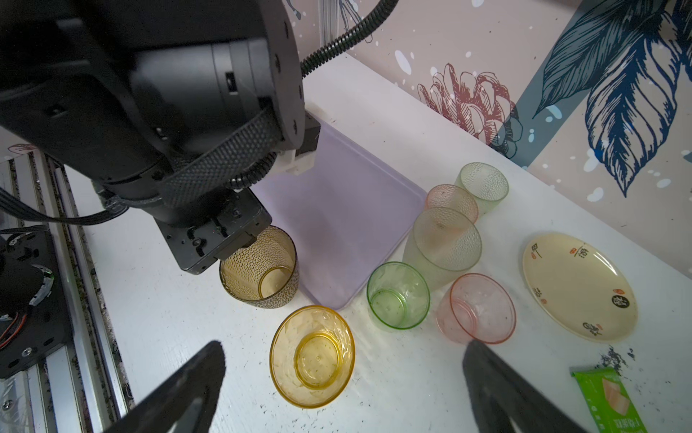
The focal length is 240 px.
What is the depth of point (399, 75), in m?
0.638
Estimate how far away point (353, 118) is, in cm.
56.5
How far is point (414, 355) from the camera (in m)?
0.320
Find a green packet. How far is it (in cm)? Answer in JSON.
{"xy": [606, 405], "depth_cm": 28.2}
